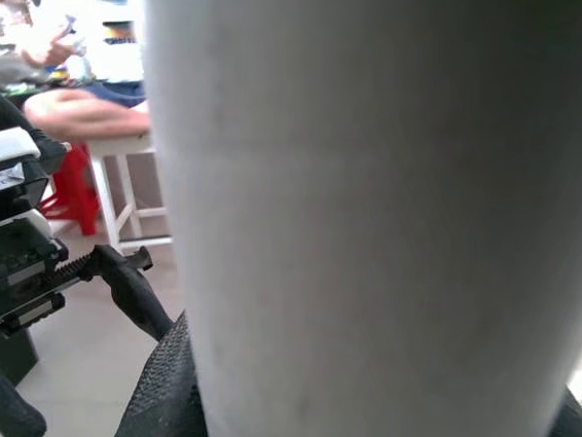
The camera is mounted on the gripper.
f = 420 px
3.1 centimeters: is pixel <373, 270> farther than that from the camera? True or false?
True

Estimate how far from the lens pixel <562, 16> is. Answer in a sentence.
Measured from the camera, pixel <562, 16> is 3.3 centimeters away.

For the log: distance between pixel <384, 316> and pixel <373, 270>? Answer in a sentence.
The actual distance between pixel <384, 316> and pixel <373, 270> is close to 0.6 centimeters.

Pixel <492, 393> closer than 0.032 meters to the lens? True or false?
False

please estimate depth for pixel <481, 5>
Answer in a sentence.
Relative to the camera, pixel <481, 5> sits at a depth of 3.3 centimeters.

